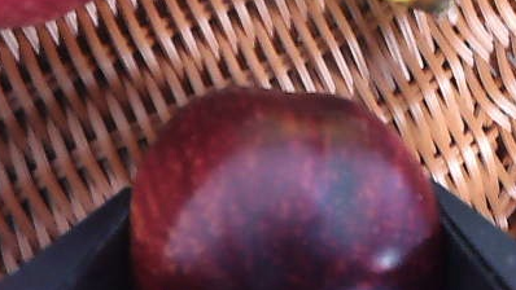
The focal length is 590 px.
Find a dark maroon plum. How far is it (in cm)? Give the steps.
Pixel: (289, 251)
Endpoints: (132, 229), (440, 229)
Span in pixels = 440 - 132 = 308 px
Real span ≈ 5.3 cm
Depth = focal length · real span / span in pixels = 590 · 5.3 / 308 = 10.2 cm
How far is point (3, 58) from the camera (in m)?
0.149
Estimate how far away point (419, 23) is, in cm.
16.0
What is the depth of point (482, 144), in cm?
16.3
